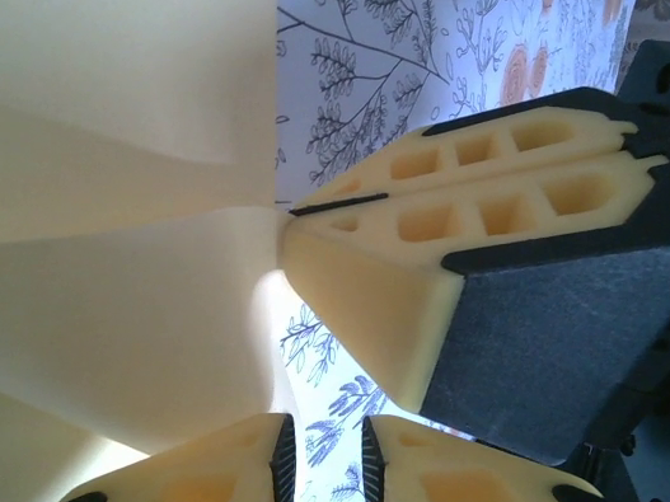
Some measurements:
**100 mm — is pixel (481, 61) closer than that to the camera?**
No.

**Depth reading at pixel (439, 285), in mm? Reply in plain English.**
Maybe 74 mm.

**Give the depth of pixel (74, 455) relative to the camera. [mm] Reply in plain English.**
It's 87 mm away.

**how far away is pixel (537, 397) from the camera in this shot
[mm] Reply in plain English.**
87 mm from the camera.

**How far off is pixel (429, 216) from whoever took this picture, in mm? Reply in plain English.**
Roughly 88 mm from the viewpoint.

**Pixel (537, 397) is how far from pixel (473, 149), in mm? Reply in plain English.**
Roughly 49 mm in a straight line.

**Give me the depth of pixel (473, 149). [mm] Reply in plain English.**
It's about 101 mm away.

